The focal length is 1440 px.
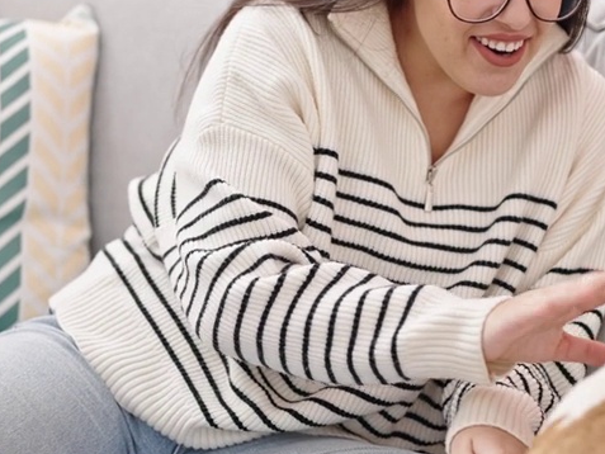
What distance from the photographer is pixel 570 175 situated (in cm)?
148

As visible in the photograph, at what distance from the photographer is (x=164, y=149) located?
1.91m

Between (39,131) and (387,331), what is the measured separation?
2.80 ft

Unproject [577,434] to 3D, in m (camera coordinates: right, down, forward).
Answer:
(0.16, 0.12, 0.85)

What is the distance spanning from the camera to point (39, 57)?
1.97 meters

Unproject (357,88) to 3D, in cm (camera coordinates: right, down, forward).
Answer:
(6, -14, 146)

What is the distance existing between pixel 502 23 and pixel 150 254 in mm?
448

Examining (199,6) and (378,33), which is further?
(199,6)

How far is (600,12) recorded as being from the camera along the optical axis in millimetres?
1686

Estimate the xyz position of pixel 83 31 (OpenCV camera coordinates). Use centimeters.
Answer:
(-30, -27, 202)

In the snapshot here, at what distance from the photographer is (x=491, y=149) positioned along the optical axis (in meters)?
1.47

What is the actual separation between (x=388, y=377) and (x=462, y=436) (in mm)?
143

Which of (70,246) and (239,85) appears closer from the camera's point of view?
(239,85)

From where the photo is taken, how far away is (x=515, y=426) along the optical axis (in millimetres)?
1347

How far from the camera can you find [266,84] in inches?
55.4

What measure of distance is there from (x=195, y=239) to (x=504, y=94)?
35 cm

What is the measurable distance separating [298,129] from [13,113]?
0.65 meters

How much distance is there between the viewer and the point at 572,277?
4.76ft

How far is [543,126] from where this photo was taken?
4.85ft

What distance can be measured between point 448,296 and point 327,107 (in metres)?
0.28

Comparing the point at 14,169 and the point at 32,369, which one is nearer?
the point at 32,369
